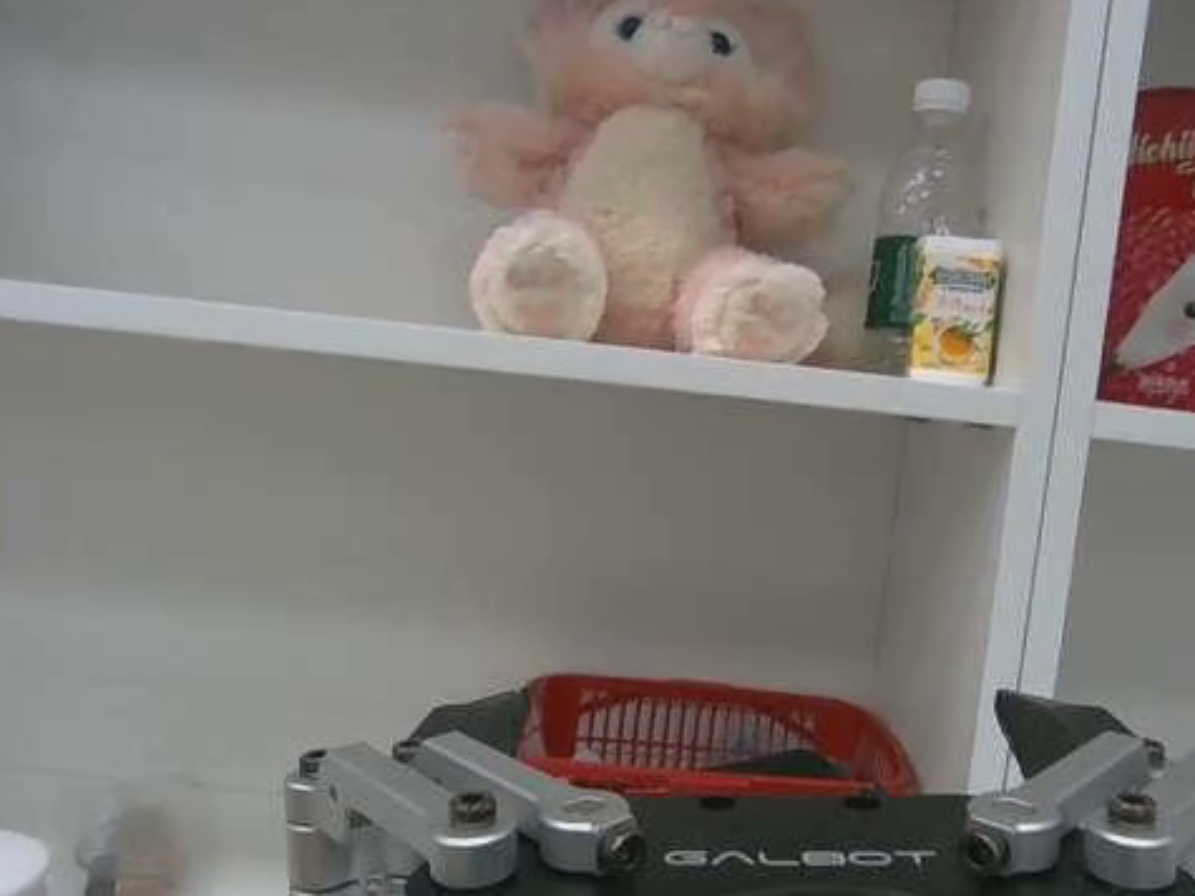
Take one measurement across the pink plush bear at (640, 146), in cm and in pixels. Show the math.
Actual size ≈ 23.5 cm
Edge pixels: (458, 127), (843, 169)
Apparent size = √((843 − 458)² + (169 − 127)²) = 387 px
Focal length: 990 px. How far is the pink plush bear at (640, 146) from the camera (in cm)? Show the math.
Distance = focal length × actual size ÷ apparent size = 990 × 23.5 ÷ 387 = 60.1 cm
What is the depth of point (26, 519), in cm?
70.6
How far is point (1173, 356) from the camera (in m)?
0.65
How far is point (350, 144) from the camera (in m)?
0.69
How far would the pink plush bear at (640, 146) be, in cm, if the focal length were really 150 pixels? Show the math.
Distance = focal length × actual size ÷ apparent size = 150 × 23.5 ÷ 387 = 9.1 cm
